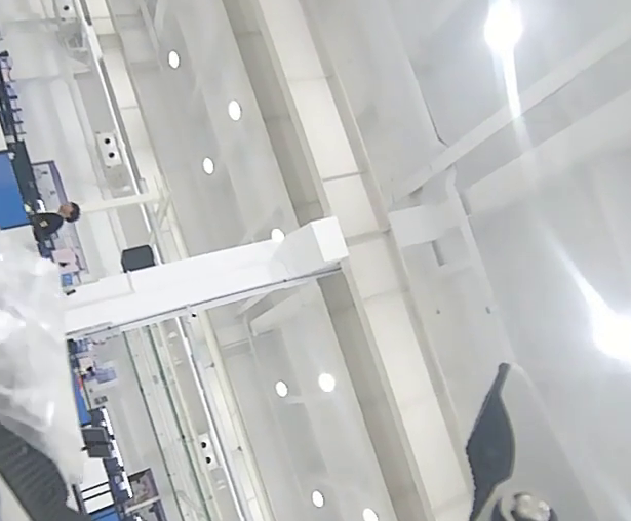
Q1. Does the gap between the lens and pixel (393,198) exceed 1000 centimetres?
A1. no

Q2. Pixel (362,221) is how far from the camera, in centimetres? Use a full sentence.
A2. The distance from the camera to pixel (362,221) is 619.0 centimetres.

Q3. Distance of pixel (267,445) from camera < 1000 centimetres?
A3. yes

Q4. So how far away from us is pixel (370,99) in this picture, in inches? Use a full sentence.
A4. The distance from the camera to pixel (370,99) is 247.2 inches.

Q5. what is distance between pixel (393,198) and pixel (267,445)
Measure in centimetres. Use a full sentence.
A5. The estimated distance from pixel (267,445) to pixel (393,198) is 407.0 centimetres.

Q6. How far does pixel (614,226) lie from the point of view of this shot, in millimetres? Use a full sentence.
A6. The z-distance from the camera to pixel (614,226) is 4506 millimetres.

